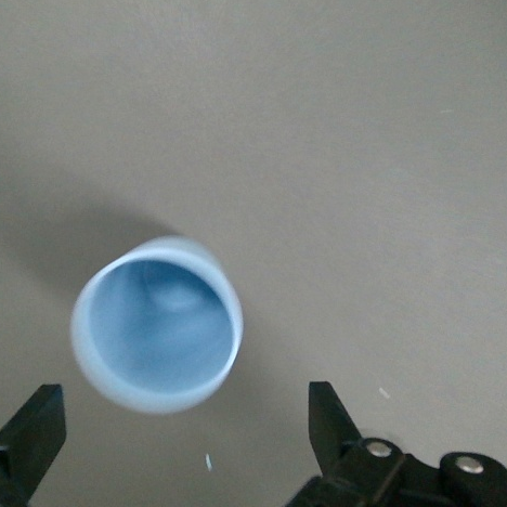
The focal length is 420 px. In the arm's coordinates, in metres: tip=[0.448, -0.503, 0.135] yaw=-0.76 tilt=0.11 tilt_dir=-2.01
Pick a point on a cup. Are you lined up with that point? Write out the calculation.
Cup: pixel (157, 320)
Where the gripper would land: (193, 304)
Offset right in the image ≈ -0.023 m
Offset up in the image ≈ -0.006 m
Image right, in the arm's axes = (cos(yaw), sin(yaw)) = (cos(-0.76), sin(-0.76)) = (0.725, -0.689)
Image up, in the arm's axes = (-sin(yaw), cos(yaw)) = (0.689, 0.725)
Move = offset right × image right + offset up × image up = -0.023 × (0.725, -0.689) + (-0.006) × (0.689, 0.725) = (-0.021, 0.011) m
Target = tip + move = (0.448, -0.503) + (-0.021, 0.011) = (0.427, -0.492) m
Distance to move = √((-0.021)² + 0.011²) = 0.024 m
Lined up (within 0.02 m)? 0.024 ≥ 0.02, so no
